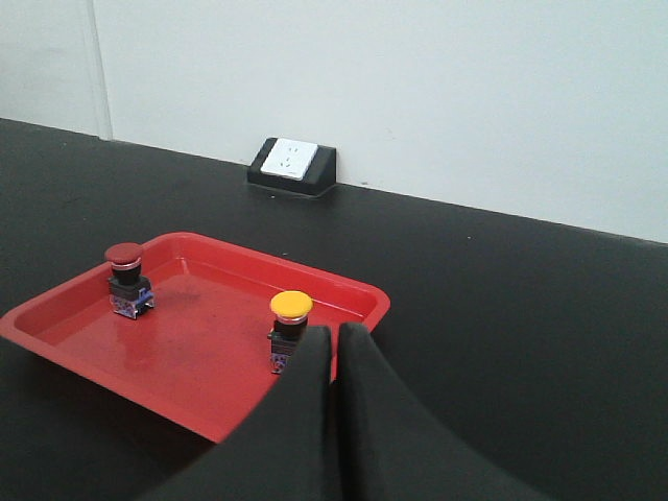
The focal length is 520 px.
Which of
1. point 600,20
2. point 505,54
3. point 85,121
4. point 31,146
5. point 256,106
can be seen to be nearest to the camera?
point 600,20

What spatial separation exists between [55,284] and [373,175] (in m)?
0.552

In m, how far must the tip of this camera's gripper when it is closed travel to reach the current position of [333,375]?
0.146

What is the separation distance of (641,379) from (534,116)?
435 millimetres

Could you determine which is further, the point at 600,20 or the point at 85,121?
the point at 85,121

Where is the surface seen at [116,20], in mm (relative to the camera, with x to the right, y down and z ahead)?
(-445, -438, 1069)

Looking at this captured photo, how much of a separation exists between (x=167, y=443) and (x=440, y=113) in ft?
2.146

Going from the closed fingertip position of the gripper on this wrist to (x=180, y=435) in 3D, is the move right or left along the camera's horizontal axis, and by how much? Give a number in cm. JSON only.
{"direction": "left", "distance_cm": 12.6}

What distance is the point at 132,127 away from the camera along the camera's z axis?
116.9cm

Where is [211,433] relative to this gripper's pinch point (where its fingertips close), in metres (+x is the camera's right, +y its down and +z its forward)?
(-0.092, 0.121, 0.272)

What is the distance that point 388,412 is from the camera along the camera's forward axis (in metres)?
0.081

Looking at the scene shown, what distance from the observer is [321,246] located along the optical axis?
29.40 inches

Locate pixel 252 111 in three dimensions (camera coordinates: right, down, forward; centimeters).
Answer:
(-16.0, -24.1, 101.7)

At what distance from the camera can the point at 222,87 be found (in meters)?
1.024

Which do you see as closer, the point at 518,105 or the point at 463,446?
the point at 463,446

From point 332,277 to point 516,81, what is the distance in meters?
0.438

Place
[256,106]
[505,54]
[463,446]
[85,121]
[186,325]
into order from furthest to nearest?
[85,121], [256,106], [505,54], [186,325], [463,446]

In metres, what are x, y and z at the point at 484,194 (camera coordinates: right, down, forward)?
(0.258, -0.066, 0.883)

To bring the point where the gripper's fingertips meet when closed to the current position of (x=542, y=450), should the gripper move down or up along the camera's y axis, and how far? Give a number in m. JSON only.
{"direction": "down", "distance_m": 0.149}

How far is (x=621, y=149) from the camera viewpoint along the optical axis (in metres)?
0.770

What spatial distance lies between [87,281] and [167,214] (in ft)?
0.867

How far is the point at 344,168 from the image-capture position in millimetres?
979

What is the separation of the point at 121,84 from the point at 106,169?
0.233 m

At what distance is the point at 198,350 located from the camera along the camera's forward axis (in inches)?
20.56

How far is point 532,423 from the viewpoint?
456 millimetres

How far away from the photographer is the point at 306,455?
69 mm

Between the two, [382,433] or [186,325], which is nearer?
[382,433]
